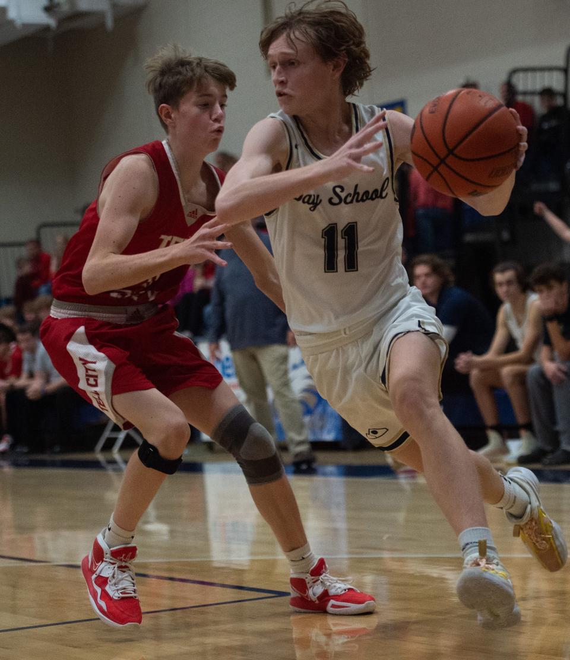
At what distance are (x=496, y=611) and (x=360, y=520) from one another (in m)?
2.85

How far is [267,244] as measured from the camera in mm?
8383

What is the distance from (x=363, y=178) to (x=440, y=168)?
0.26m

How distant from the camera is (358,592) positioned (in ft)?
11.4

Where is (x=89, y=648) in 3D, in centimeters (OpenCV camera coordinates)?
(-58, 94, 307)

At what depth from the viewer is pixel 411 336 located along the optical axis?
2984 millimetres

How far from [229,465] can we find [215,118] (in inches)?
234

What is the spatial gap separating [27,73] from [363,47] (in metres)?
15.9

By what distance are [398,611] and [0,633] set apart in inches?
49.7

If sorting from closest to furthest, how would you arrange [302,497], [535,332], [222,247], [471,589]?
[471,589] → [222,247] → [302,497] → [535,332]

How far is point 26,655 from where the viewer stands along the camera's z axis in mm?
2961

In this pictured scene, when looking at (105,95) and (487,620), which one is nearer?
(487,620)

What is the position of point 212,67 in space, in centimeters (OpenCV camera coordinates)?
(-24, -88, 350)

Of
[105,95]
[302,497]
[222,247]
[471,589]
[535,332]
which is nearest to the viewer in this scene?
[471,589]

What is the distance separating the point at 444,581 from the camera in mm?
3801

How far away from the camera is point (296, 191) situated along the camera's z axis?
2.74m

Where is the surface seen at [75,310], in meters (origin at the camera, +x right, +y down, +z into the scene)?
(-0.71, -0.07, 3.53)

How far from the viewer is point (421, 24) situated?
39.6 ft

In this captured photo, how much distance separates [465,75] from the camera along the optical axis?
1159cm

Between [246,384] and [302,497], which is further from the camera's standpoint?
[246,384]

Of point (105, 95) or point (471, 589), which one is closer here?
point (471, 589)

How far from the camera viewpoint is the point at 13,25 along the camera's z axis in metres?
16.2

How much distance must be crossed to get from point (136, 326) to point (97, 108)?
14.8 meters
